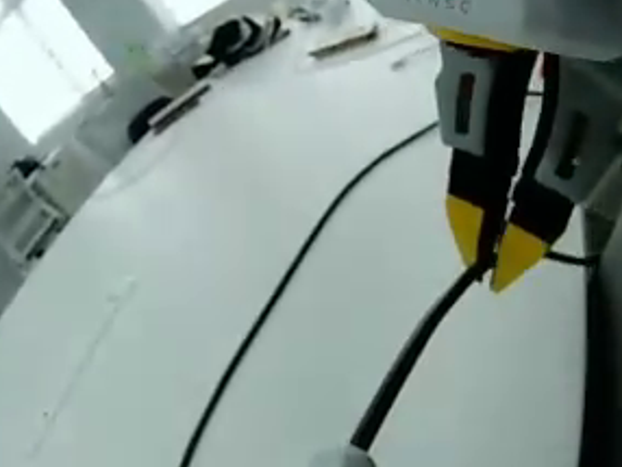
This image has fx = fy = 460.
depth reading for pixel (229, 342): 417 mm
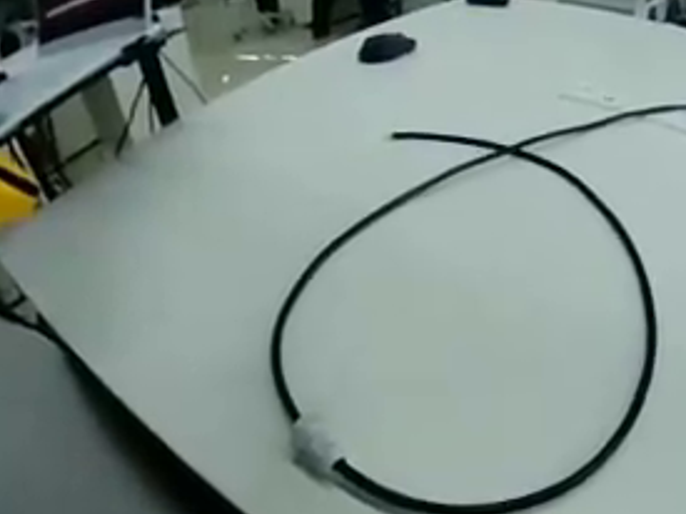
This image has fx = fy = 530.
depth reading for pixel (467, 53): 749 mm
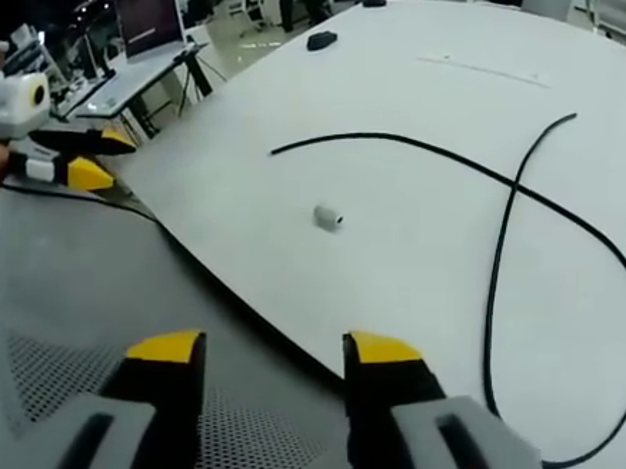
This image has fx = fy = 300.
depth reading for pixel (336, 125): 443 mm
